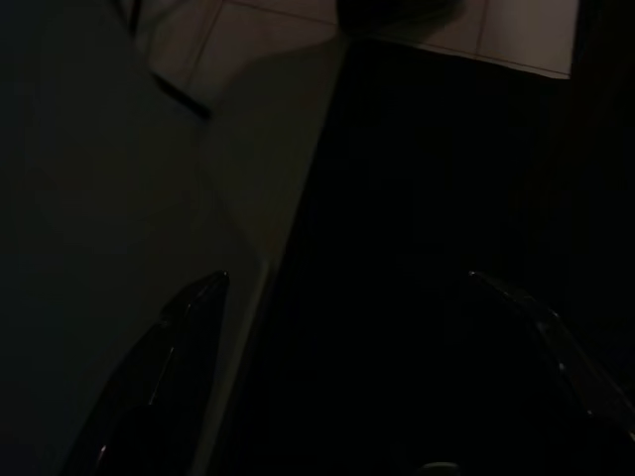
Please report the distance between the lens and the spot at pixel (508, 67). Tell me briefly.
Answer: Roughly 33.8 in.
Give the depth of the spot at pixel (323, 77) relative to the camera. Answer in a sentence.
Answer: I'd estimate 35.4 in.
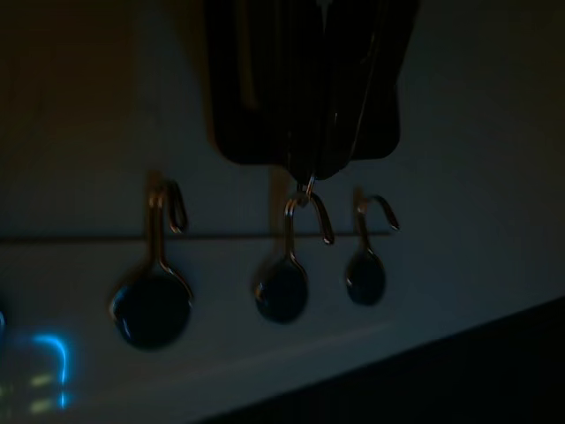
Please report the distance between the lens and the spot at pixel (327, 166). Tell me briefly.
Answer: Roughly 3.7 in.
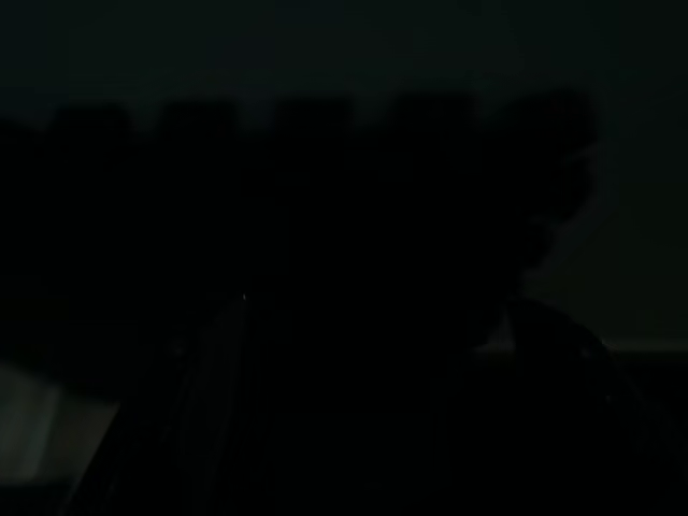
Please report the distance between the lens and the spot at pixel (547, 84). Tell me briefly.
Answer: Roughly 8.8 in.
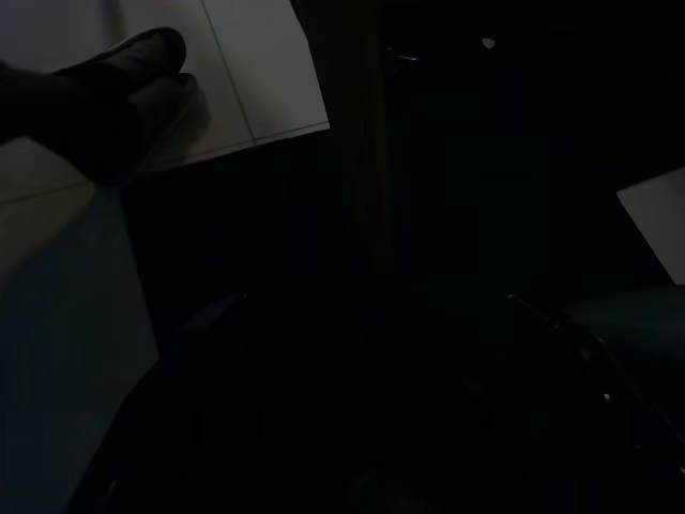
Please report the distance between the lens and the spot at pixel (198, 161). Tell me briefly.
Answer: Roughly 33.5 in.
